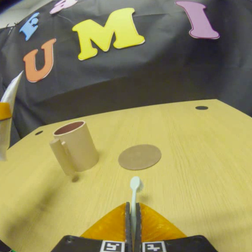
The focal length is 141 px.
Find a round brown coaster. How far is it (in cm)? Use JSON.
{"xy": [139, 156], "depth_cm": 29.4}
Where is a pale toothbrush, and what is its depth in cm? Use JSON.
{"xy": [134, 188], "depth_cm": 15.5}
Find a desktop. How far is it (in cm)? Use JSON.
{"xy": [226, 164], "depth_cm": 21.4}
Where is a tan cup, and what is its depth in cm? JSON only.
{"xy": [75, 147], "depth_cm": 25.4}
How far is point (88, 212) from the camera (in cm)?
17.8
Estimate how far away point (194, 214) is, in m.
0.146
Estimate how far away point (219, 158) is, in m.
0.234
